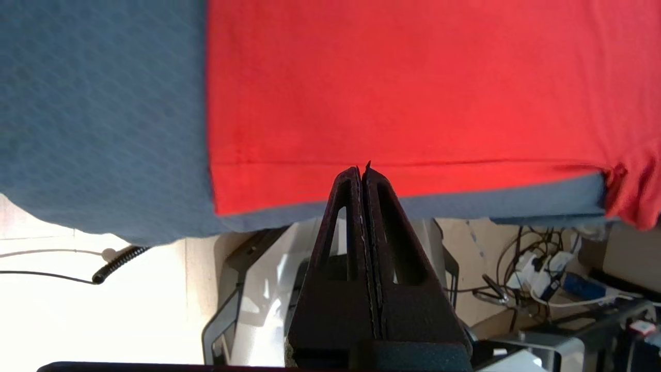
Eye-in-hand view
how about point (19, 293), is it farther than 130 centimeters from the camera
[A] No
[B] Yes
A
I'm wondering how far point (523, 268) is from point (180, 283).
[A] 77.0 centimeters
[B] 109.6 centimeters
B
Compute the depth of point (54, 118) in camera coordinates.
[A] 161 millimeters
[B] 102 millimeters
A
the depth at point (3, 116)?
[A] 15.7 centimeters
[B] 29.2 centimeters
A
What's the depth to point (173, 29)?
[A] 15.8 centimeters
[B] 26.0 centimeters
A
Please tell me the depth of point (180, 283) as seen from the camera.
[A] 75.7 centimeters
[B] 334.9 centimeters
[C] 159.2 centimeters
A
